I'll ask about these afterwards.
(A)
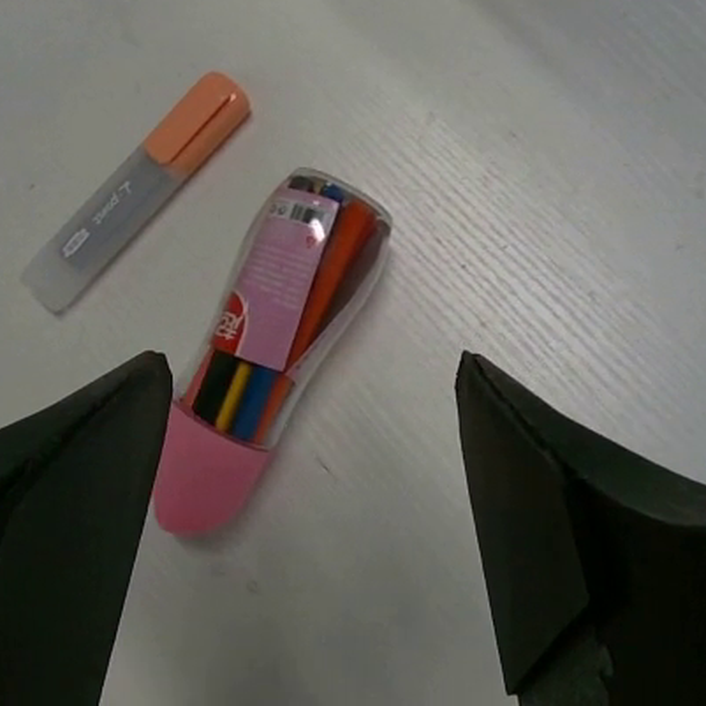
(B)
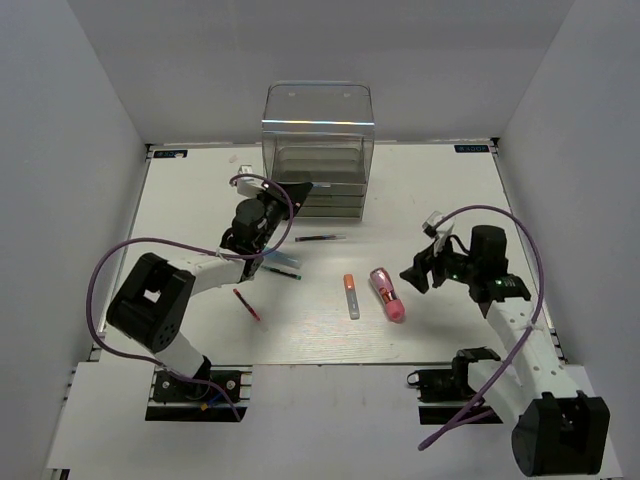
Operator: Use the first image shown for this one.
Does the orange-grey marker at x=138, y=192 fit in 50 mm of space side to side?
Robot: yes
